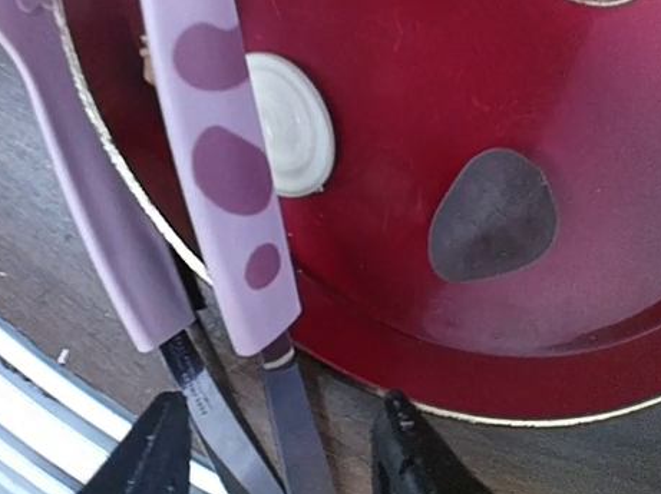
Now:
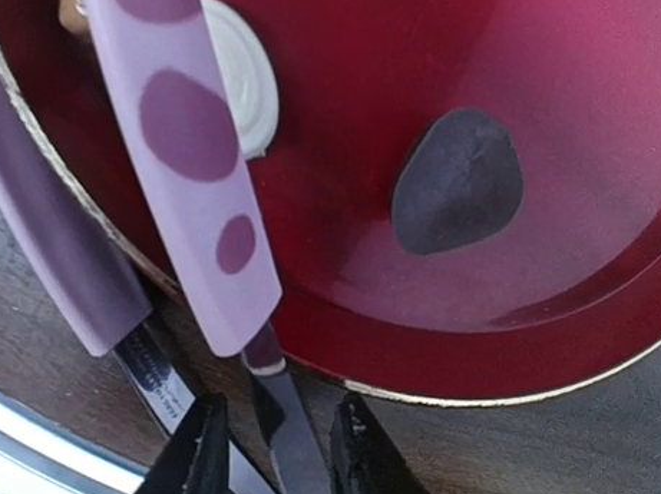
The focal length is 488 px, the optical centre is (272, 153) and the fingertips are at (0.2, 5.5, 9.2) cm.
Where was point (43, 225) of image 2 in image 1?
[112, 242]
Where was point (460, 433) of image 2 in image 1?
[505, 453]
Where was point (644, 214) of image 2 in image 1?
out of view
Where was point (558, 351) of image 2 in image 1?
[605, 379]
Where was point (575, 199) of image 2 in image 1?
[624, 232]
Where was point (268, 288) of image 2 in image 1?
[288, 304]
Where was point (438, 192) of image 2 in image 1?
[473, 225]
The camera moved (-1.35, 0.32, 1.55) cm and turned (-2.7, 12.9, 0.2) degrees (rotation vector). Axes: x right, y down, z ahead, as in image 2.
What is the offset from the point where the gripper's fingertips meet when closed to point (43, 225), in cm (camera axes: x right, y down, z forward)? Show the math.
Match in image 1: (112, 242)
Lens distortion: too large to triangulate
Depth by eye ≈ 9.6 cm
Right of the camera ≈ -4.9 cm
Down from the camera ≈ 1.5 cm
Offset = (right, down, depth) − fingertips = (-4.9, 1.5, 9.6) − (0.2, 5.5, 9.2) = (-5.1, -4.0, 0.4) cm
Is that point where the fingertips would close? no
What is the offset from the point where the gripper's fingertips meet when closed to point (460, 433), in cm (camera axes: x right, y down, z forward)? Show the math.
Match in image 1: (505, 453)
Lens distortion: too large to triangulate
Depth by eye ≈ 13.1 cm
Right of the camera ≈ 6.1 cm
Down from the camera ≈ 9.0 cm
Offset = (right, down, depth) − fingertips = (6.1, 9.0, 13.1) − (0.2, 5.5, 9.2) = (5.9, 3.5, 3.9) cm
Is that point where the fingertips would close? no
